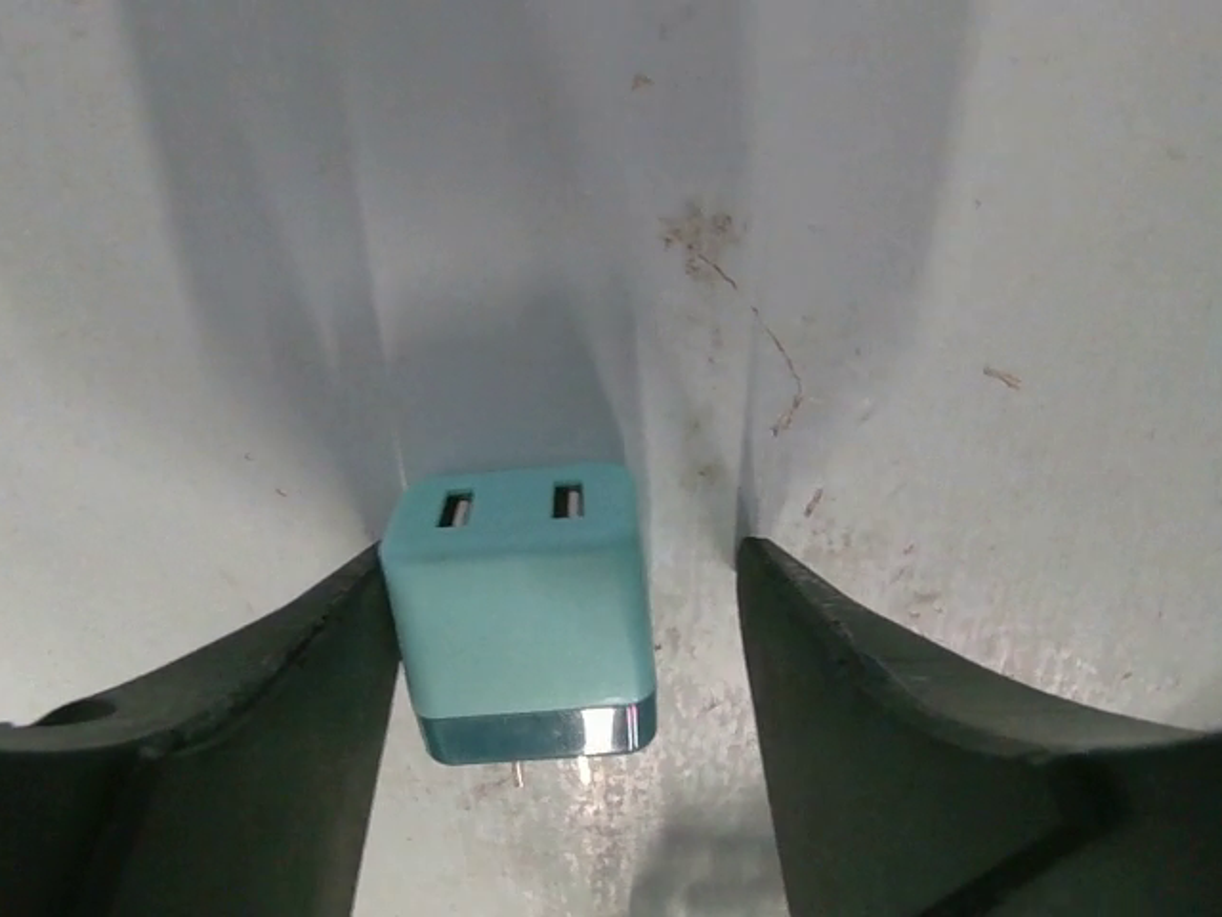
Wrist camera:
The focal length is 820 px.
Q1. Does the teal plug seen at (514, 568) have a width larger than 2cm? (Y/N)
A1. Y

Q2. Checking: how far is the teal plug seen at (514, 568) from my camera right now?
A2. Roughly 12.0cm

